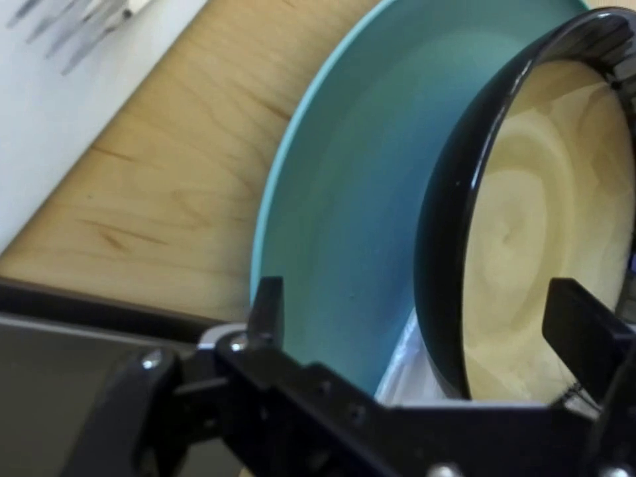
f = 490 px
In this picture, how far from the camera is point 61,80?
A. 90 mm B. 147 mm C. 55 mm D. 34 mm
B
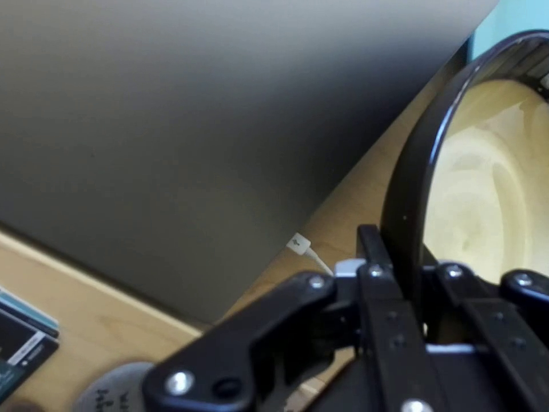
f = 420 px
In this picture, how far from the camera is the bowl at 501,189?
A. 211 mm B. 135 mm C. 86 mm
A
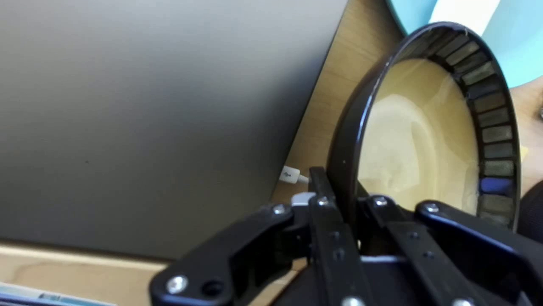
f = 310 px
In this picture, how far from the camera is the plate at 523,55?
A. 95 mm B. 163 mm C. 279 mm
C
